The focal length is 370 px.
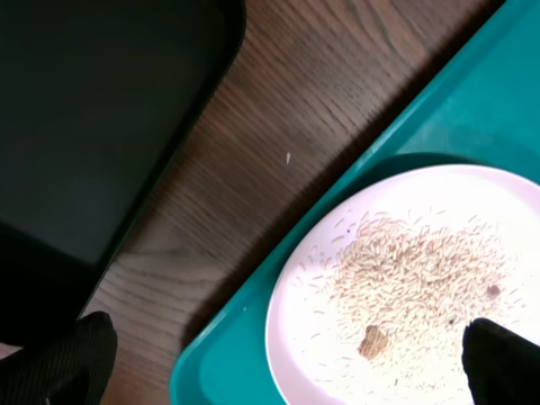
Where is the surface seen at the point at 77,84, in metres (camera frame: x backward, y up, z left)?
(-0.177, 0.055, 0.091)

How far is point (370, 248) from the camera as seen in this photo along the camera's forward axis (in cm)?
19.1

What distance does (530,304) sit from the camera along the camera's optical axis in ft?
0.666

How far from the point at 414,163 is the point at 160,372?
0.641 ft

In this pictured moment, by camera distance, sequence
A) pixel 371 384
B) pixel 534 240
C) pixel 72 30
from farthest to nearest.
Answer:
1. pixel 371 384
2. pixel 534 240
3. pixel 72 30

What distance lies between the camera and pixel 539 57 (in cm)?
17.6

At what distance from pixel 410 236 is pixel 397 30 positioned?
0.104m

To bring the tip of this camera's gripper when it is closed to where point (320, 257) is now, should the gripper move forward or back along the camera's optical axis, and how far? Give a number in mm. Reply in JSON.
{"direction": "forward", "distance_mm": 95}

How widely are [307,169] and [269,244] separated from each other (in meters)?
0.047

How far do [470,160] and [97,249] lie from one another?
207mm

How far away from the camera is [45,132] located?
0.183m

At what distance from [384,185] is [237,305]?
0.335 ft

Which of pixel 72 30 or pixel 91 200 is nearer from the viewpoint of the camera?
pixel 72 30

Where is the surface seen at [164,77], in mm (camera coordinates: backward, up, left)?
(-177, 60, 50)

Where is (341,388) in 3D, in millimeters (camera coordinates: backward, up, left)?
(-216, -112, -43)

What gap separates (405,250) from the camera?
0.633ft

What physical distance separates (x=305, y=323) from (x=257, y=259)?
0.045 metres

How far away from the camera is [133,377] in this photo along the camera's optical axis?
0.229m

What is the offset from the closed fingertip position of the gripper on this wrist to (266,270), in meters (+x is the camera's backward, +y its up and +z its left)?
(-0.100, -0.002, 0.007)

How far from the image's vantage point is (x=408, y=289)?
200 millimetres

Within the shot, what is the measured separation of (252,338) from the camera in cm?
21.8

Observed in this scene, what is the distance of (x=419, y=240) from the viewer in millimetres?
191

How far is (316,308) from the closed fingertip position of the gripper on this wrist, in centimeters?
11.0

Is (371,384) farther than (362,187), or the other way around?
(371,384)

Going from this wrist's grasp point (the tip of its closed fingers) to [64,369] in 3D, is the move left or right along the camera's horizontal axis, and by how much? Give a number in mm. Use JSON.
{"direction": "left", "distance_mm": 47}

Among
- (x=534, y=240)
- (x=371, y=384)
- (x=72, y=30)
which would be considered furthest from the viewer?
(x=371, y=384)

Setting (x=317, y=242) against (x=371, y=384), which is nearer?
(x=317, y=242)
